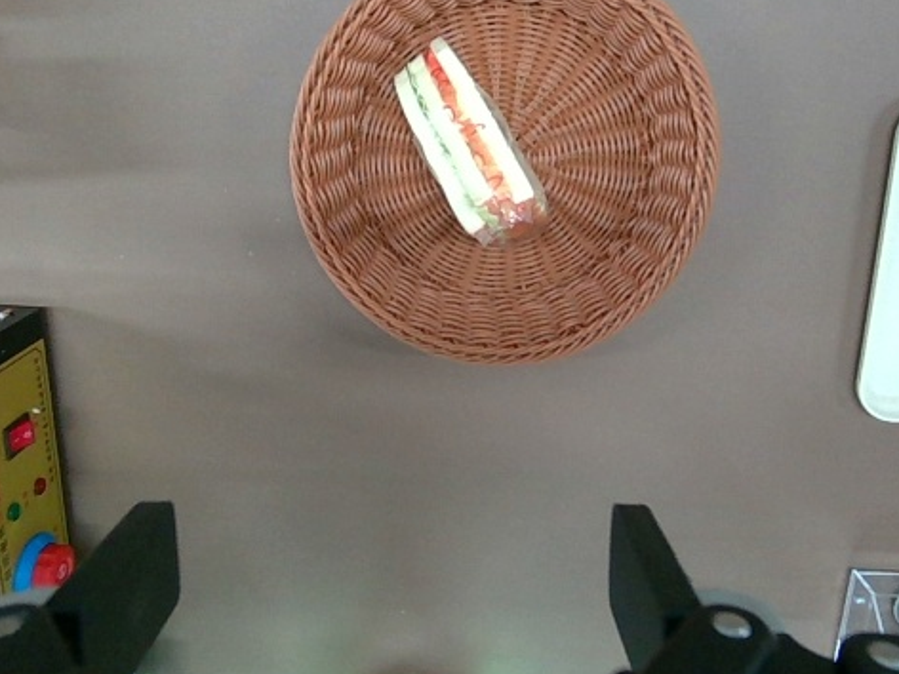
Compared with the spot now at the image centre, does the round reddish-brown wicker basket at pixel x=602, y=271 slip out of the picture later or earlier when the camera turns right?
Later
Would shoving the round reddish-brown wicker basket at pixel x=602, y=271 leftward bring it closer to the middle of the picture?
Yes
